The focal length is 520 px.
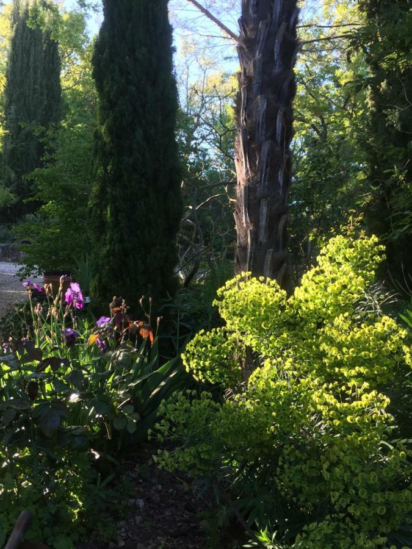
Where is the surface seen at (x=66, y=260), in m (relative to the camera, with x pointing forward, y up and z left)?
(7.05, 0.19, 1.89)

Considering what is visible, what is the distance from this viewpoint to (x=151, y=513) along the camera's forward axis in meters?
2.64

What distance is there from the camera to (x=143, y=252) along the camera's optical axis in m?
4.65

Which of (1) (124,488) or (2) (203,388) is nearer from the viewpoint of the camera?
(1) (124,488)

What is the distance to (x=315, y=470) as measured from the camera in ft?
6.24

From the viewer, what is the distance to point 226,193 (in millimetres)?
7059

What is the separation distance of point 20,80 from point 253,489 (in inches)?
835

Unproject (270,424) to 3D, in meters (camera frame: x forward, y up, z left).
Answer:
(2.07, -0.60, -0.26)

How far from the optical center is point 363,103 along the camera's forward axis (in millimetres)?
8758

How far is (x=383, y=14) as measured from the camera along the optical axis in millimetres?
5539

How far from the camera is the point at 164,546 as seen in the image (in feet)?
7.82

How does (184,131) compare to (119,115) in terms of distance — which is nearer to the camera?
(119,115)

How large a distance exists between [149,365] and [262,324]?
1.37 meters

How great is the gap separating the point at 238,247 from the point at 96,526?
6.80 ft

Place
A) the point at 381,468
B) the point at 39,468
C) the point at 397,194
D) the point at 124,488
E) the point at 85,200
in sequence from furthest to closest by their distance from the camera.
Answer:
the point at 85,200 → the point at 397,194 → the point at 124,488 → the point at 39,468 → the point at 381,468

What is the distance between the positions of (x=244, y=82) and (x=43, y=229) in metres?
4.23

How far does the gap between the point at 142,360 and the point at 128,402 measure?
0.54m

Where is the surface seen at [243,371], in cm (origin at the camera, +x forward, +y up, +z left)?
(332, -62, -24)

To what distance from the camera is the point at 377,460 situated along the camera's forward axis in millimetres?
1924

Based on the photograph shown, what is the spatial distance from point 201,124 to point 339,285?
651cm

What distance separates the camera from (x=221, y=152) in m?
7.97

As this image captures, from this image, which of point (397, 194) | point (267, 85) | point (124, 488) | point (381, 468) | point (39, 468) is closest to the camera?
point (381, 468)

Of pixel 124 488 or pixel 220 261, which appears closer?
pixel 124 488
